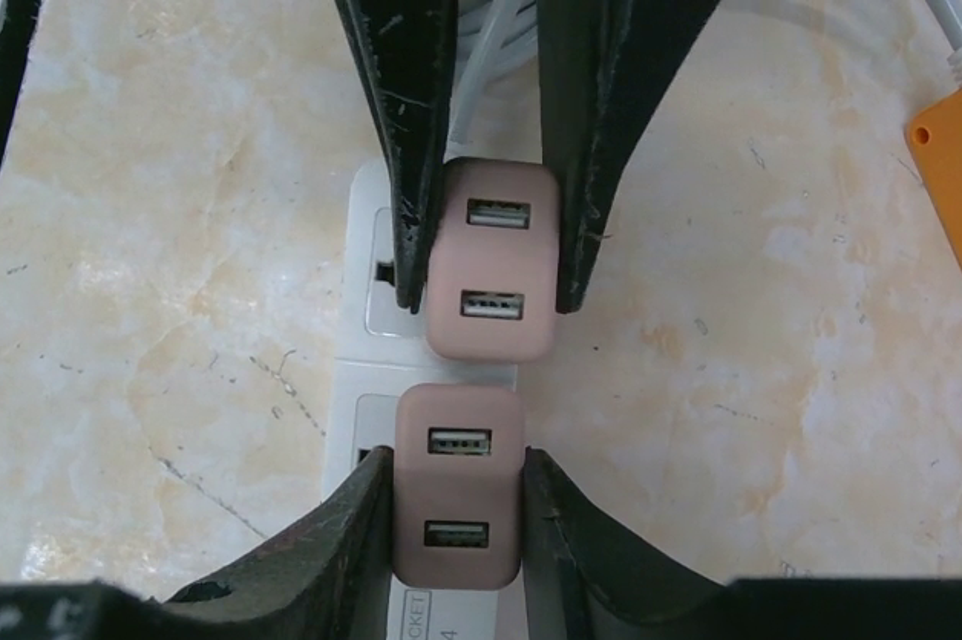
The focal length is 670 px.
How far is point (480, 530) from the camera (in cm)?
12.8
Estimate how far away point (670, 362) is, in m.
0.215
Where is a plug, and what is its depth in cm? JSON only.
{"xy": [460, 421], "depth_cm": 12.9}
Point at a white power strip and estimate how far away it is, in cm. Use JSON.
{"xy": [438, 619], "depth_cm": 17.4}
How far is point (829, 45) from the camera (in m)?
0.227
